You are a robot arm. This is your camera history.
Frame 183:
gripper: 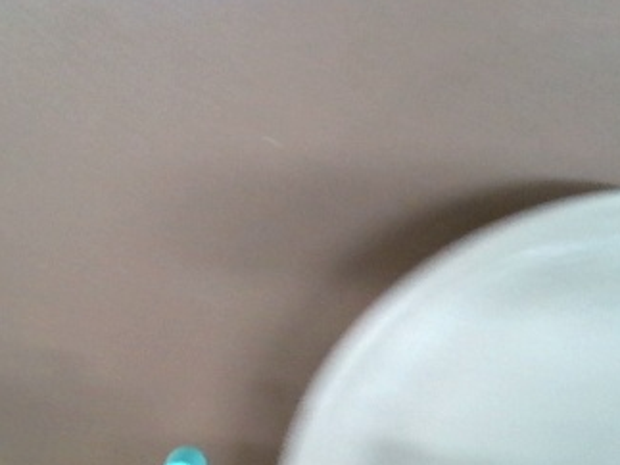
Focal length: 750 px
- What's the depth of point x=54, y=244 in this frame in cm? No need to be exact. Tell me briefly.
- Looks like 21 cm.
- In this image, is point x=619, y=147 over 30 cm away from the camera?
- No
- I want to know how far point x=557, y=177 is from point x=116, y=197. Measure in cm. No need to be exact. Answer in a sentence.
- It comes to 13 cm.
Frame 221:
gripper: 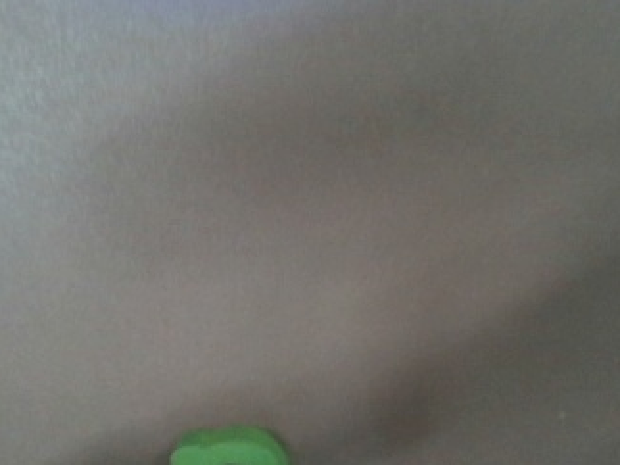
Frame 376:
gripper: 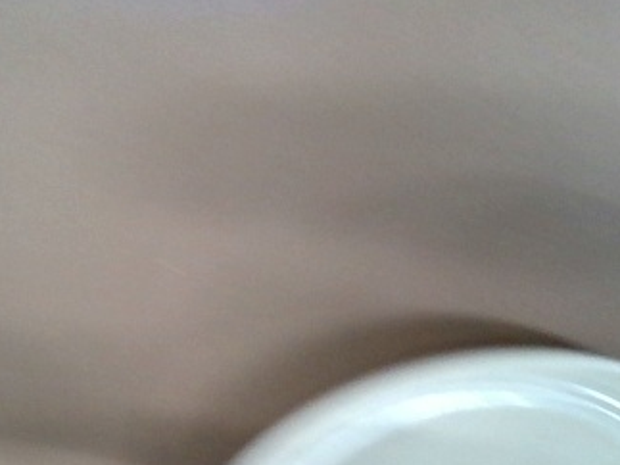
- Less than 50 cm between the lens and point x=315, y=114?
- Yes
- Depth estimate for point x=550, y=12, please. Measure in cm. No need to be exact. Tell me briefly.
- About 19 cm.
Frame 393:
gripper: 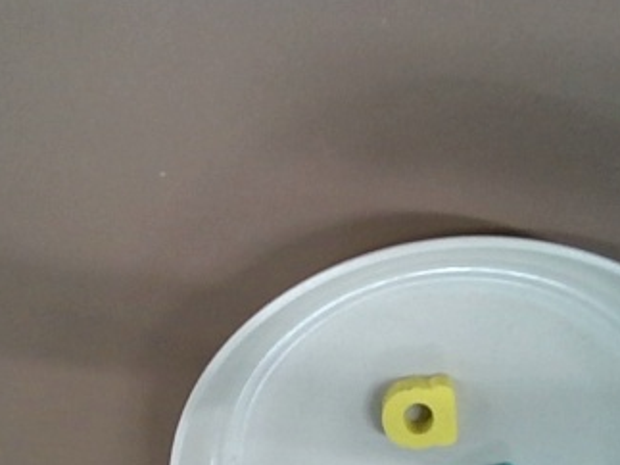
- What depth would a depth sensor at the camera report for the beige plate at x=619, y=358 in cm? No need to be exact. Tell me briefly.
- Somewhere near 24 cm.
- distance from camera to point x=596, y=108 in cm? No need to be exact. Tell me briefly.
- Roughly 23 cm.
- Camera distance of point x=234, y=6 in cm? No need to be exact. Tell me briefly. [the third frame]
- About 19 cm from the camera.
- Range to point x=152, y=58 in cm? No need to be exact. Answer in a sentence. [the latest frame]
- I'd say 23 cm.
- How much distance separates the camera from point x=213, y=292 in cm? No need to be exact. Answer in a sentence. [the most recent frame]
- Its depth is about 25 cm.
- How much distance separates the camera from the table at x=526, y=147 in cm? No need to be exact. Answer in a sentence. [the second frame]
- I'd estimate 15 cm.
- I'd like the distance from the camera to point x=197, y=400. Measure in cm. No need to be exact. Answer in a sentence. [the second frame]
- It's roughly 16 cm from the lens.
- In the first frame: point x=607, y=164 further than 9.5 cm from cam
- Yes
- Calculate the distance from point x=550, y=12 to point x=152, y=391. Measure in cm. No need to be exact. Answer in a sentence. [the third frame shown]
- My estimate is 15 cm.
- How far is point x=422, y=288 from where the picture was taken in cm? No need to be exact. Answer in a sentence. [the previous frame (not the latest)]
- It's 21 cm away.
